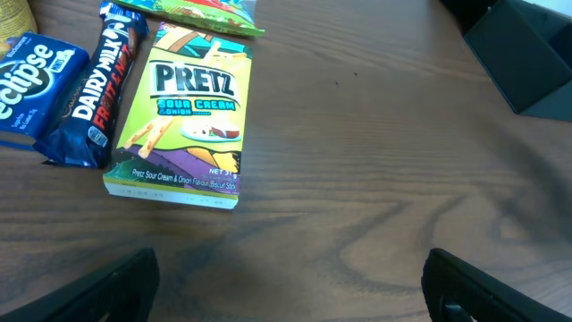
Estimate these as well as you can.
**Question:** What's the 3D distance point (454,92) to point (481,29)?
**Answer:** 183 millimeters

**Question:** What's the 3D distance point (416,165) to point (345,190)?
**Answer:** 99 millimeters

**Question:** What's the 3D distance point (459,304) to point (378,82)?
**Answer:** 311 millimeters

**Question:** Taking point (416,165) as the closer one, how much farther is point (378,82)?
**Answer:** 51 millimeters

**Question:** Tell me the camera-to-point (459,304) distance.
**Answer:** 77 millimeters

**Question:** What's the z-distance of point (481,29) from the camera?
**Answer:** 491 millimeters

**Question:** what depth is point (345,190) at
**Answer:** 250 millimeters

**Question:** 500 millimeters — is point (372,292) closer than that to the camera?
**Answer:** yes

